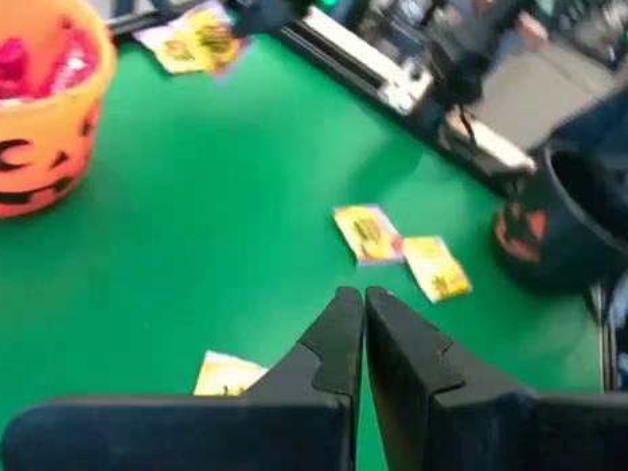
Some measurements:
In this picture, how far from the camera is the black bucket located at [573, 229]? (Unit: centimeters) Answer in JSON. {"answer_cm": 46.6}
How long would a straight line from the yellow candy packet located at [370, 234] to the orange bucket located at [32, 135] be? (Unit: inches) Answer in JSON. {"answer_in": 13.2}
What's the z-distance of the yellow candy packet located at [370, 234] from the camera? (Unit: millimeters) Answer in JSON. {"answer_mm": 502}
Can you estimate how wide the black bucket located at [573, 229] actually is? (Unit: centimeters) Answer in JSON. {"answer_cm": 14.2}
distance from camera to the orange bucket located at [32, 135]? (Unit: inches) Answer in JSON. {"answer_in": 10.9}
